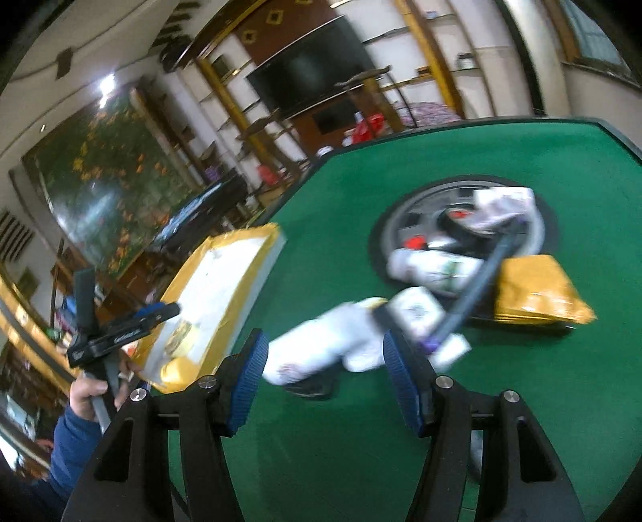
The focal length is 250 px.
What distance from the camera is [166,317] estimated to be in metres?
0.27

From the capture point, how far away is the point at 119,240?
84.18 inches

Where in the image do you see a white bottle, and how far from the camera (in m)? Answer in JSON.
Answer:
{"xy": [321, 349], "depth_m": 0.160}

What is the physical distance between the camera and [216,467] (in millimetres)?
42

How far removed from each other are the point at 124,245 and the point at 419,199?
3.09 m

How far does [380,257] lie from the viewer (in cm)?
27.7

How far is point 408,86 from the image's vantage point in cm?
159.5

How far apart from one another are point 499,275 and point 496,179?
0.21 metres

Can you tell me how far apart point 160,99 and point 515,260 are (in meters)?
4.16

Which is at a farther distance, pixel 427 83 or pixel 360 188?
pixel 427 83

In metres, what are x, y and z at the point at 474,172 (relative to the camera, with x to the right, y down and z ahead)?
(0.234, -0.153, 0.306)

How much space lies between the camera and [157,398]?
6.7 centimetres

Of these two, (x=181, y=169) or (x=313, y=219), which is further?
(x=181, y=169)

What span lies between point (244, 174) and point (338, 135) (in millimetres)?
1444

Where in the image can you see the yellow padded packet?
(538,293)

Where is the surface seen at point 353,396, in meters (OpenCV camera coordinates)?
(0.024, 0.097, 0.175)

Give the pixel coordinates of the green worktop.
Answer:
(575, 408)

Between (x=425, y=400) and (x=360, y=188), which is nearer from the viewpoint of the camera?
(x=425, y=400)

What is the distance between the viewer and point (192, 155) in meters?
2.85

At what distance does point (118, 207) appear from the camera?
82.75 inches
